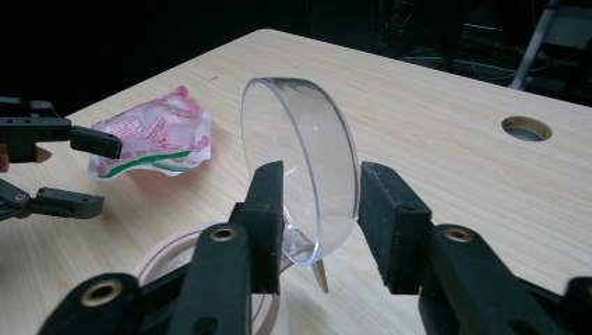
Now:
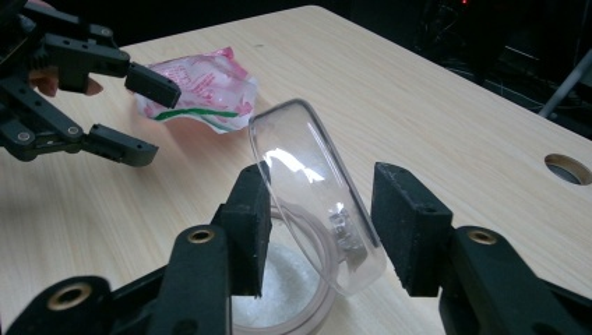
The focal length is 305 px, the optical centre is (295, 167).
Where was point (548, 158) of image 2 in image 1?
[505, 122]
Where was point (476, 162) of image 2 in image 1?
[435, 142]
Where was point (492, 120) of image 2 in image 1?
[446, 98]
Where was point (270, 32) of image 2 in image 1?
[223, 63]
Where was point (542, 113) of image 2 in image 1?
[516, 80]
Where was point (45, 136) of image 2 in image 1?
out of view
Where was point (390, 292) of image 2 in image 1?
[364, 291]
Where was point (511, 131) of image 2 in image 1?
[466, 105]
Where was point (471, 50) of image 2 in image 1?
[434, 36]
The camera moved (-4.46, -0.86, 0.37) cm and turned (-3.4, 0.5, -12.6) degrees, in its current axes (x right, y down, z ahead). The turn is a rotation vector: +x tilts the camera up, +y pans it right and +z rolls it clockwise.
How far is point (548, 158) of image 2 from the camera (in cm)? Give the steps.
In image 1: (505, 122)
Lens distortion: small
Corrected for the turn = (505, 122) rotated by (3.4, -0.5, 12.6) degrees = (509, 151)
Disparity in x = 509 − 548 = -39 px
Pixels from centre = 509 − 295 = 214 px
Depth = (focal length × move right − pixels from centre × move ahead) ÷ disparity = (305 × (-4.46) − 214 × 0.37) ÷ (-39) = (-1360.3 − 79.18) ÷ (-39) = -1439.48 ÷ (-39) = 36.9 cm
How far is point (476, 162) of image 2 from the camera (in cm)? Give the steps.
In image 1: (435, 142)
Lens distortion: small
Corrected for the turn = (435, 142) rotated by (3.4, -0.5, 12.6) degrees = (436, 155)
Disparity in x = 436 − 476 = -40 px
Pixels from centre = 436 − 295 = 141 px
Depth = (focal length × move right − pixels from centre × move ahead) ÷ disparity = (305 × (-4.46) − 141 × 0.37) ÷ (-40) = (-1360.3 − 52.17) ÷ (-40) = -1412.47 ÷ (-40) = 35.3 cm
